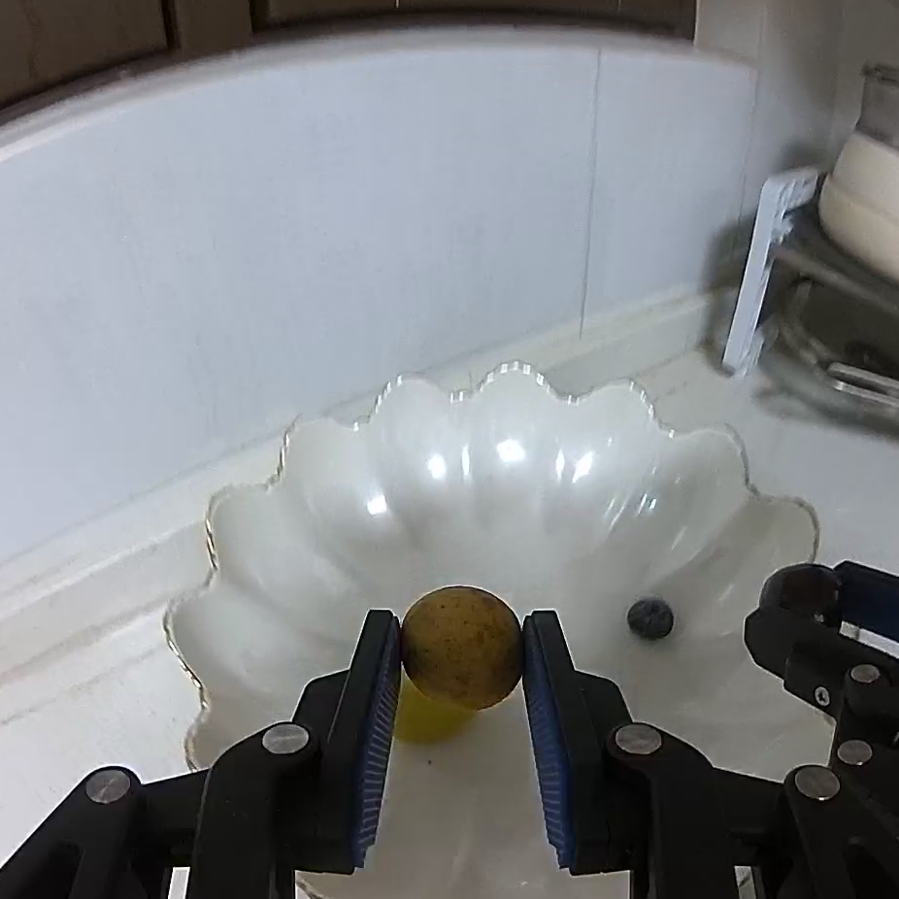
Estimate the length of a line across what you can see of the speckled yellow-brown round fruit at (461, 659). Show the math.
True span ≈ 2.5 cm
Edges: (461, 586), (461, 708)
Span in pixels = 708 - 586 = 122 px
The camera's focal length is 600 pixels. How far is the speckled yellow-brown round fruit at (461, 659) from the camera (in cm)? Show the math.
Distance from the camera = focal length × true span / span in pixels = 600 × 2.5 / 122 = 12.3 cm
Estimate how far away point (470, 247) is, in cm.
31.4
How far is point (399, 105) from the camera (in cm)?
23.9
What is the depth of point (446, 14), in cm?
27.6
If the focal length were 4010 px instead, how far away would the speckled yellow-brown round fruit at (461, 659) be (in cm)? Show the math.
Distance from the camera = focal length × true span / span in pixels = 4010 × 2.5 / 122 = 82.2 cm
